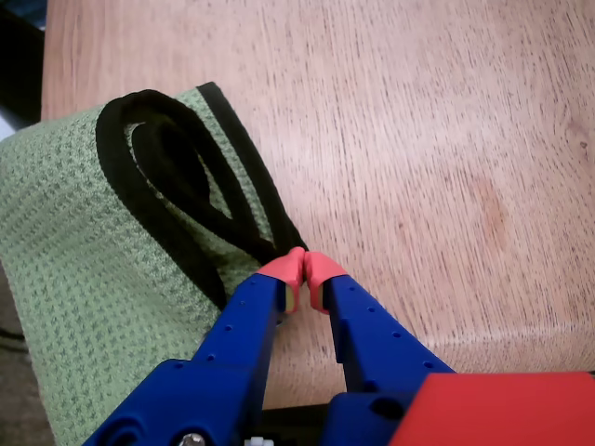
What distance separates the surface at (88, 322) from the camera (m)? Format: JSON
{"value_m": 0.198}
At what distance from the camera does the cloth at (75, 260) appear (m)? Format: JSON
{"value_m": 0.200}
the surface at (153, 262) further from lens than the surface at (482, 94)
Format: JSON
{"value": false}
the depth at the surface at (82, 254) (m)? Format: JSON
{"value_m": 0.198}
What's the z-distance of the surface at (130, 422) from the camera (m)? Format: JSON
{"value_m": 0.090}
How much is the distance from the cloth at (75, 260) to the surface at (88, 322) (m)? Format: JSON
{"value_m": 0.021}
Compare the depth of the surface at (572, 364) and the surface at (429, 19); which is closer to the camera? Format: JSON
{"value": "surface at (572, 364)"}
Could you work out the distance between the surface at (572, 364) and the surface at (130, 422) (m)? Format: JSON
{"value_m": 0.178}
